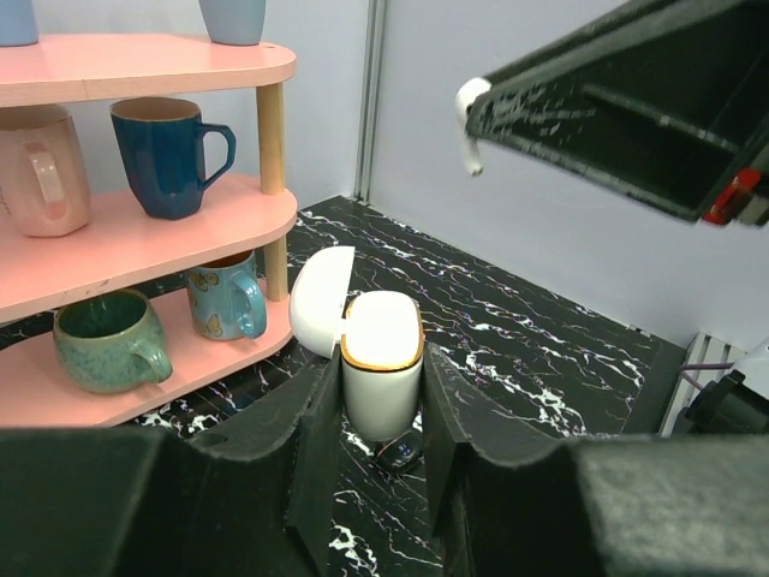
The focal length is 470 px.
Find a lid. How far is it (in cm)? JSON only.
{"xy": [322, 302], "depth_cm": 12.1}
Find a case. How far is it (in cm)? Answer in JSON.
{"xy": [382, 374], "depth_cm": 11.8}
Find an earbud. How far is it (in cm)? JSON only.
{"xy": [472, 91], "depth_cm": 15.3}
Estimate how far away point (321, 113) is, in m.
0.909
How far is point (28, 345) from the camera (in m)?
0.559
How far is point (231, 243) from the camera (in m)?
0.488
